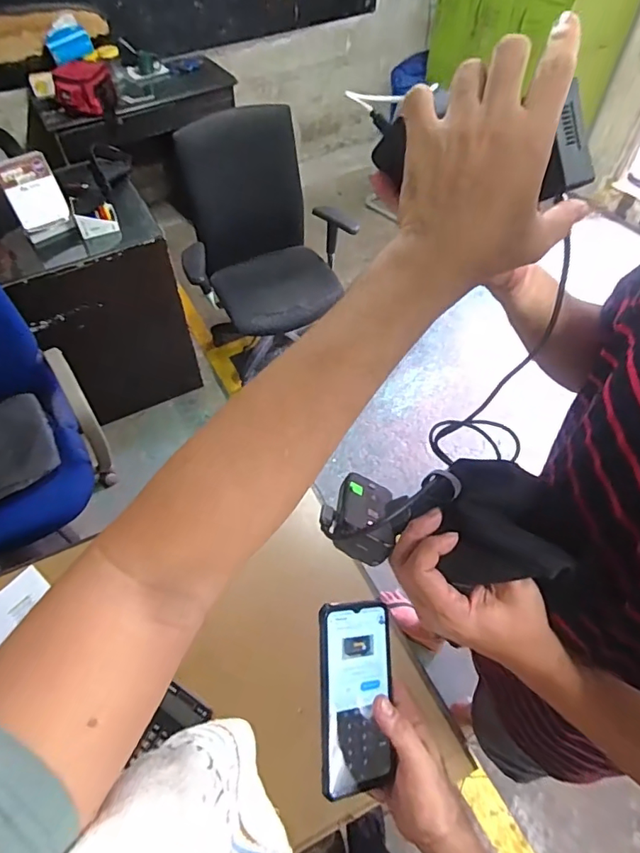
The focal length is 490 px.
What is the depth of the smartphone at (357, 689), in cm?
46.3
